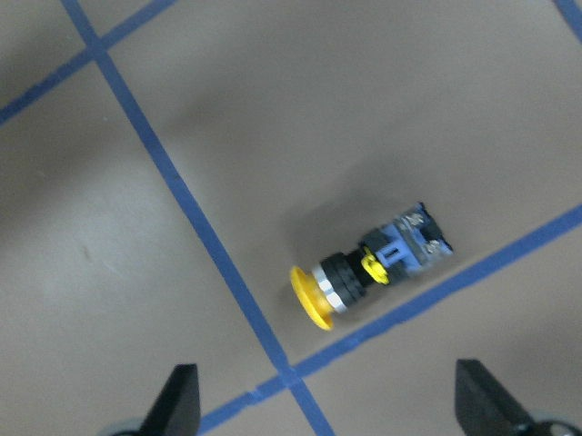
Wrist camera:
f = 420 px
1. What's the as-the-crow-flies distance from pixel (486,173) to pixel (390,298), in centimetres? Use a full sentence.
The distance separating pixel (486,173) and pixel (390,298) is roughly 9.9cm.
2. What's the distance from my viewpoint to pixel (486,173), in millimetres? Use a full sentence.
Pixel (486,173) appears at a camera distance of 264mm.
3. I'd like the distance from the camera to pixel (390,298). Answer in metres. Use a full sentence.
The distance between the lens and pixel (390,298) is 0.266m.
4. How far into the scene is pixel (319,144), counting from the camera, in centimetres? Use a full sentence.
The range from the camera to pixel (319,144) is 27.0cm.
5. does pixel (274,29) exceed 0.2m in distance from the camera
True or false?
True
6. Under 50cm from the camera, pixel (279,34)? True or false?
True
